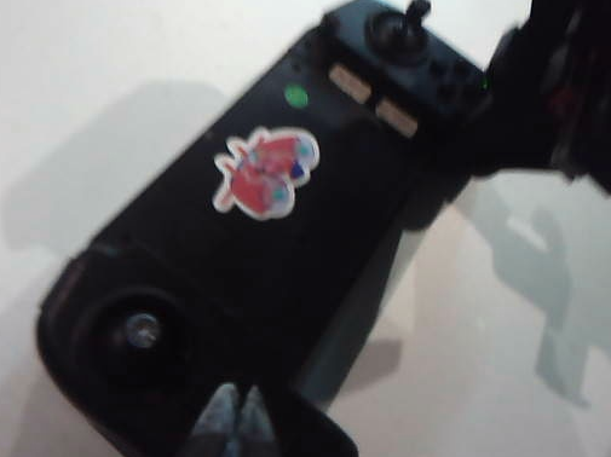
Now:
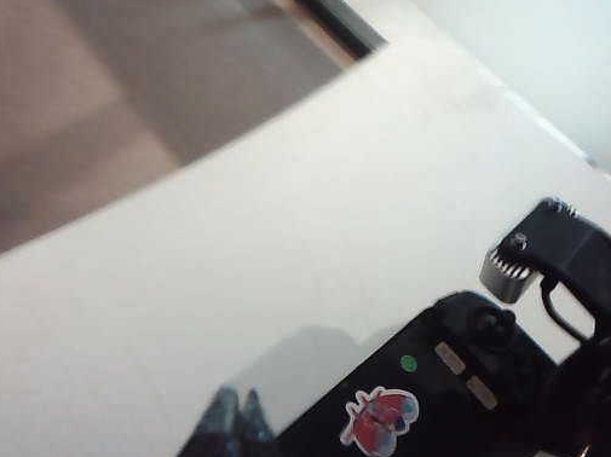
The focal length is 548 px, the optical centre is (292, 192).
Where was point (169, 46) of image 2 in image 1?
out of view
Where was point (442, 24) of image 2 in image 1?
out of view
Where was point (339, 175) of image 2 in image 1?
out of view
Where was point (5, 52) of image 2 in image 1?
out of view
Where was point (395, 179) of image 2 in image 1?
out of view
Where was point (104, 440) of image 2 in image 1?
out of view
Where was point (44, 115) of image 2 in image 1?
out of view
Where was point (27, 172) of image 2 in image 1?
out of view
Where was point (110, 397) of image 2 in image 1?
out of view
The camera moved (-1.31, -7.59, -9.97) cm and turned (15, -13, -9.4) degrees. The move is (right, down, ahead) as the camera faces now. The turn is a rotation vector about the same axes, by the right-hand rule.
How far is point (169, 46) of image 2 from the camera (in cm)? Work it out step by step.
Match in image 1: out of view, so can't triangulate
Estimated depth ≈ 135.4 cm
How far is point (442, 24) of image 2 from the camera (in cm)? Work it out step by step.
Match in image 1: out of view, so can't triangulate
Estimated depth ≈ 126.9 cm
